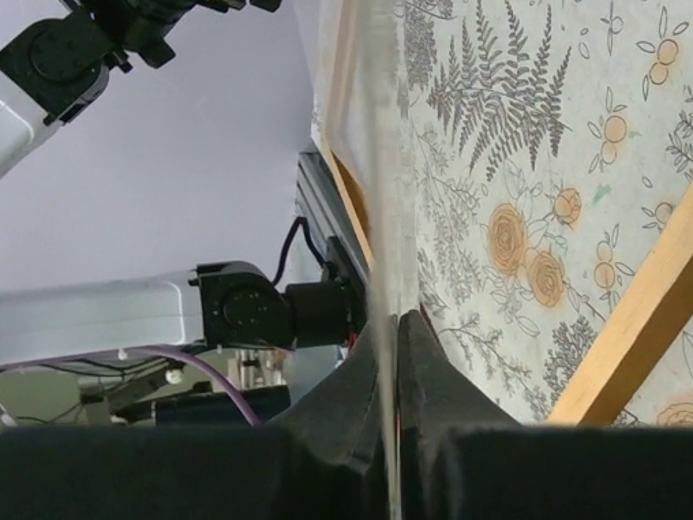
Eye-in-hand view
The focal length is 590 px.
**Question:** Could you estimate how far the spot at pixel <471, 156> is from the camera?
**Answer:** 34.9 cm

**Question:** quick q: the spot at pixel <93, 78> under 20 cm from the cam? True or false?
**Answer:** false

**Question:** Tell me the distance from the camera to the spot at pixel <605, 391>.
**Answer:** 22.2 cm

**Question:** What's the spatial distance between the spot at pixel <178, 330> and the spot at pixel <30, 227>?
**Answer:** 38.5 cm

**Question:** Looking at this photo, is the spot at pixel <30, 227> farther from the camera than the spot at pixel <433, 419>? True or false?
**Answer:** true

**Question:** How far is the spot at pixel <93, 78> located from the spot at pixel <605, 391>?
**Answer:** 42.3 cm

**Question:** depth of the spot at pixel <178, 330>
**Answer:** 51.5 cm

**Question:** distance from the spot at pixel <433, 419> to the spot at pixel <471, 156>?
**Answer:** 29.1 cm

